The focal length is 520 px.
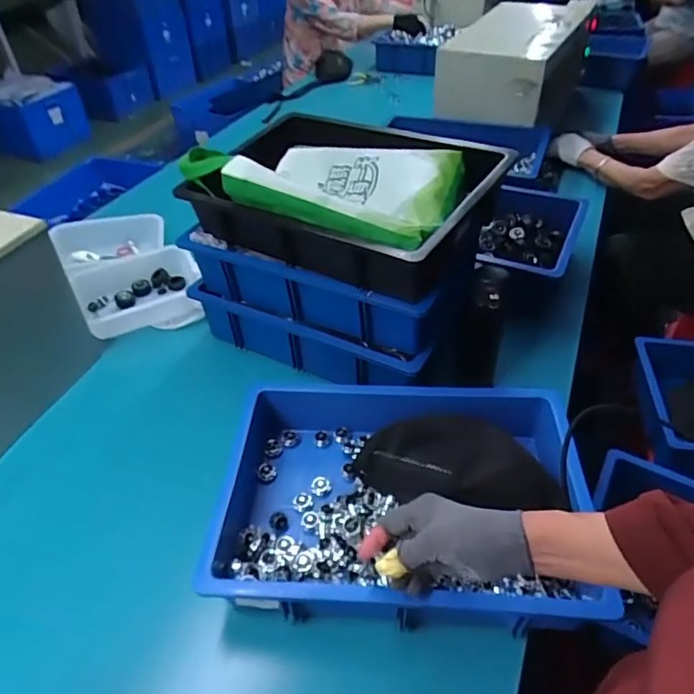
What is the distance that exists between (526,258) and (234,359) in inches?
23.35

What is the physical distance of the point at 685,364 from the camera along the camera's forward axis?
3.707 feet

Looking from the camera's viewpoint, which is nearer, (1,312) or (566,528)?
(566,528)

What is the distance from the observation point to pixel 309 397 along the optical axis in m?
0.768

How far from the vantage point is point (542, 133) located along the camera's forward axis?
1.396 m

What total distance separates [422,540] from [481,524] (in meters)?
0.058

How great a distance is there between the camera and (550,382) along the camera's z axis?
1037mm

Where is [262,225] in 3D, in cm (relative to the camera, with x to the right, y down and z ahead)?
(-11.8, -17.0, 73.6)

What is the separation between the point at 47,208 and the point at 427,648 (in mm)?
1802

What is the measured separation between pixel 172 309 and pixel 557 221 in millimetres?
808

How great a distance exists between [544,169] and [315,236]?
3.201 ft

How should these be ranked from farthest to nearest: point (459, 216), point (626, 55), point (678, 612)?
point (626, 55), point (459, 216), point (678, 612)

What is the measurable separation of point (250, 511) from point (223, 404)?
294 mm

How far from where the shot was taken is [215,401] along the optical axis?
3.172ft

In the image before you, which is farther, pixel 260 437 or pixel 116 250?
pixel 116 250

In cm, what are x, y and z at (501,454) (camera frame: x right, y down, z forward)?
(20.5, 14.3, 69.9)

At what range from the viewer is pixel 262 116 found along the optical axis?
5.132 feet

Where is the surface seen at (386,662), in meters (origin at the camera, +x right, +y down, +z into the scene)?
(0.047, 0.368, 0.613)

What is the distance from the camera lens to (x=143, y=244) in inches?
47.14

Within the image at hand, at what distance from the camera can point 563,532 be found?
0.468m

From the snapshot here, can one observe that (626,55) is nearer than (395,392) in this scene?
No

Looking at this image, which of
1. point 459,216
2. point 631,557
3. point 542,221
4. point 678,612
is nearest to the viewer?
point 678,612

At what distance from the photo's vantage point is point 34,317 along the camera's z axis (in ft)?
2.783
